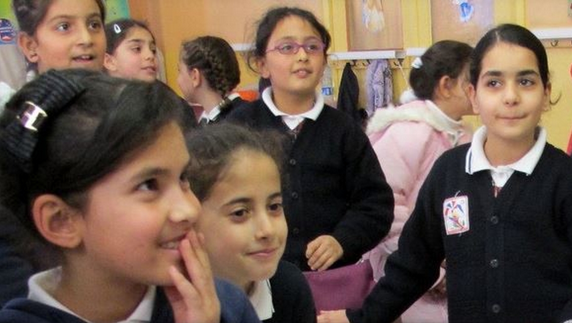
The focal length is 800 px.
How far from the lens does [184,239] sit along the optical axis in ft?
3.51

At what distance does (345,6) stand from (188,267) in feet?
16.9

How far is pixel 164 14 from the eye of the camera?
24.0 feet

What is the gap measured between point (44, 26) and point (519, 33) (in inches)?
49.8

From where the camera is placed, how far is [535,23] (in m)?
4.79

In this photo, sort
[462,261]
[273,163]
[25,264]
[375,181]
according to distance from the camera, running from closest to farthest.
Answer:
[25,264] < [273,163] < [462,261] < [375,181]

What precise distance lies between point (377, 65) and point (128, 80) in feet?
15.5

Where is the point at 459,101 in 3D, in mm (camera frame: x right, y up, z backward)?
(686, 234, -3146)

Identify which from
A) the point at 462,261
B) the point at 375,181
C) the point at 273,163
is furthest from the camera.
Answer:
the point at 375,181

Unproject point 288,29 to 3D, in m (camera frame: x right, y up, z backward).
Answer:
(0.01, 0.46, -2.78)

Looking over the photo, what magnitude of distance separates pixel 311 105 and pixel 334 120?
0.33ft

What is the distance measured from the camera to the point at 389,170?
295cm

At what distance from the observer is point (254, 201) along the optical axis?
1.68m

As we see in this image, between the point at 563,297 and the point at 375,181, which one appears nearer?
the point at 563,297

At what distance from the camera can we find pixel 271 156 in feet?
5.90

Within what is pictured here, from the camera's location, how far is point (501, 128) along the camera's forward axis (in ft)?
7.04

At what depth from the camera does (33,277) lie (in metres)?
1.14

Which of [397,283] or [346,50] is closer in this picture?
[397,283]

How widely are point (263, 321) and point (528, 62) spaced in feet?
3.55

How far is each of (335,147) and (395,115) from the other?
527 mm

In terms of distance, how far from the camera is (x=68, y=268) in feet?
3.75

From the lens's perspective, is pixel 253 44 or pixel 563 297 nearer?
pixel 563 297

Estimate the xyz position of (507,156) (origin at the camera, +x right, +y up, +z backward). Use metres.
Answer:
(0.60, 0.01, -2.16)
